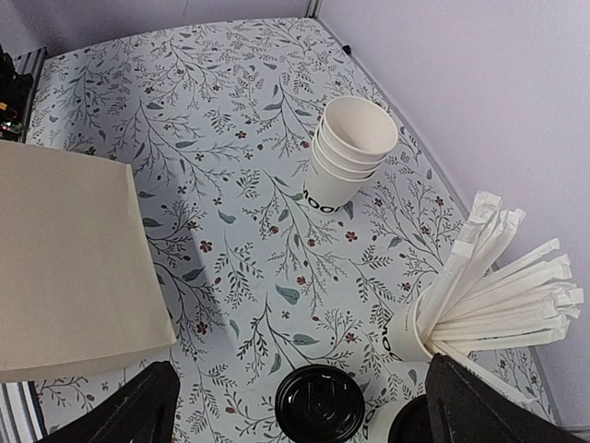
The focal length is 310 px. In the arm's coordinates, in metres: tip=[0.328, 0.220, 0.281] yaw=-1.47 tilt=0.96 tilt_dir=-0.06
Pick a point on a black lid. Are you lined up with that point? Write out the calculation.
Black lid: pixel (318, 401)
Going straight down, the gripper lands at: (249, 377)
Gap right in the image ≈ 0.069 m
Gap up in the image ≈ -0.026 m
Image right, in the arm's axes = (cos(yaw), sin(yaw)) = (cos(-1.47), sin(-1.47)) = (0.101, -0.995)
Image up, in the arm's axes = (-sin(yaw), cos(yaw)) = (0.995, 0.101)
Move = gap right × image right + gap up × image up = 0.069 × (0.101, -0.995) + (-0.026) × (0.995, 0.101) = (-0.019, -0.071) m
Goal = tip + move = (0.328, 0.220) + (-0.019, -0.071) = (0.309, 0.149) m
Length of the move = √((-0.019)² + (-0.071)²) = 0.073 m
Lined up (within 0.02 m)? 0.073 ≥ 0.02, so no
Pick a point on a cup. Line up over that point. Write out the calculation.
Cup: pixel (359, 129)
Going straight down, the gripper lands at: (249, 377)
Gap right in the image ≈ 0.114 m
Gap up in the image ≈ 0.272 m
Image right, in the arm's axes = (cos(yaw), sin(yaw)) = (cos(-1.47), sin(-1.47)) = (0.101, -0.995)
Image up, in the arm's axes = (-sin(yaw), cos(yaw)) = (0.995, 0.101)
Move = gap right × image right + gap up × image up = 0.114 × (0.101, -0.995) + 0.272 × (0.995, 0.101) = (0.282, -0.086) m
Goal = tip + move = (0.328, 0.220) + (0.282, -0.086) = (0.610, 0.134) m
Length of the move = √(0.282² + (-0.086)²) = 0.295 m
Lined up before the move (within 0.02 m)? 0.295 ≥ 0.02, so no
